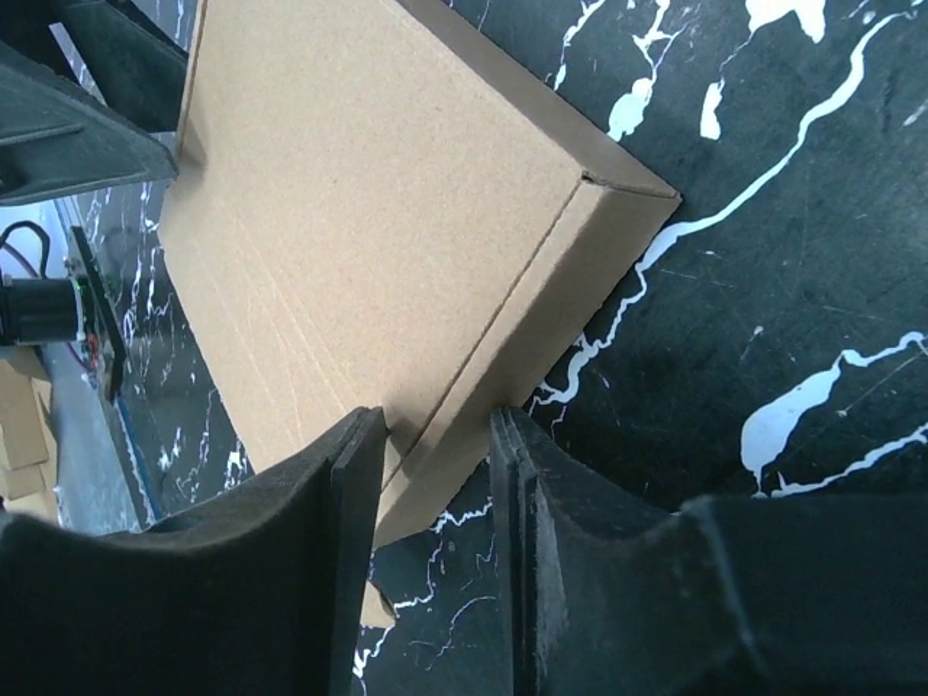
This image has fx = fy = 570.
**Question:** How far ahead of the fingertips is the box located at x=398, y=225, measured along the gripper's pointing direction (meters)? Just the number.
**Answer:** 0.033

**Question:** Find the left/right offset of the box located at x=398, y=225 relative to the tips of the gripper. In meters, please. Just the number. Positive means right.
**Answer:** -0.008

